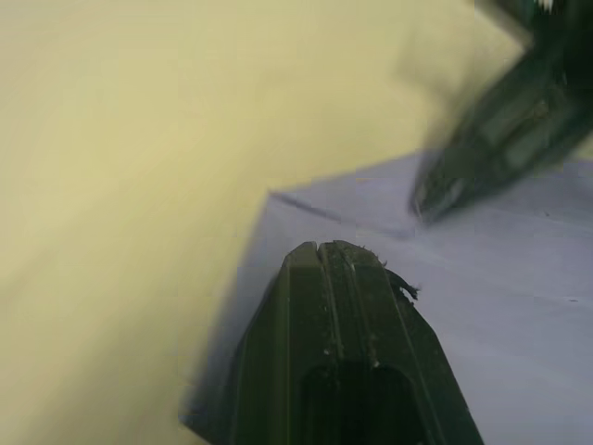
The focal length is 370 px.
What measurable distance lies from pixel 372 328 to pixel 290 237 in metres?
0.051

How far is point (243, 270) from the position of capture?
0.321 feet

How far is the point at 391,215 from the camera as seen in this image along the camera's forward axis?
0.382 ft

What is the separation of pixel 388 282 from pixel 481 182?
0.192 ft

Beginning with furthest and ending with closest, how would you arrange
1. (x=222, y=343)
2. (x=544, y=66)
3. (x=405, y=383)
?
(x=544, y=66), (x=222, y=343), (x=405, y=383)

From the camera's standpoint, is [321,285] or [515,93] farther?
[515,93]

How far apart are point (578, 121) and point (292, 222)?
3.54 inches

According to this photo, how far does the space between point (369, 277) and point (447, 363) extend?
0.78 inches

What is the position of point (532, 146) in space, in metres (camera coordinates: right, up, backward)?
(0.070, 0.022, -0.107)

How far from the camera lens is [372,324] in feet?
0.202

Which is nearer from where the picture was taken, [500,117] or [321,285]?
[321,285]

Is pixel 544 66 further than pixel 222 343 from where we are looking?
Yes

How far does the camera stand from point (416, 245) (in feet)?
0.370

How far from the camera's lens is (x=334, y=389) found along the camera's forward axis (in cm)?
5.4

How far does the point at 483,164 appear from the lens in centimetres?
10.9

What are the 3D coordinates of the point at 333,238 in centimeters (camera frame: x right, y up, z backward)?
(1.1, -0.5, -11.0)

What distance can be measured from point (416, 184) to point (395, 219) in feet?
0.055

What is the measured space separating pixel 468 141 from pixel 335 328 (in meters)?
0.082

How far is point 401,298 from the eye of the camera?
6.8 centimetres

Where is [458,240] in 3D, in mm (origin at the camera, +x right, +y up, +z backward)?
(51, -6, -116)

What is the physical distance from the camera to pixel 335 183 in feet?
0.380

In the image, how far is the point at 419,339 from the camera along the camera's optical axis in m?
0.061

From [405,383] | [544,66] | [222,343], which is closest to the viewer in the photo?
[405,383]
